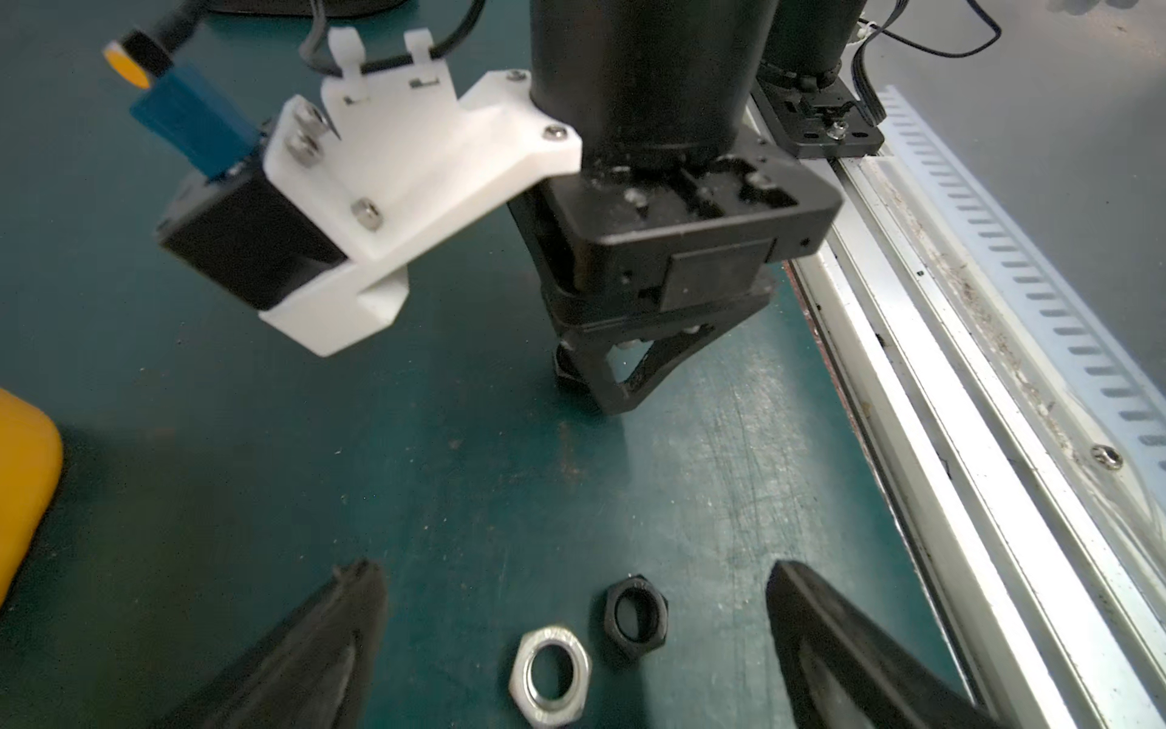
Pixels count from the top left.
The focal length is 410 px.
Question: what is distance of the shiny silver nut at <536, 702> to the camera
I need it in centimeters. Number only.
Answer: 12.7

Question: What's the actual width across the black nut at <633, 588>? I need it in centimeters. Number only.
Answer: 2.2

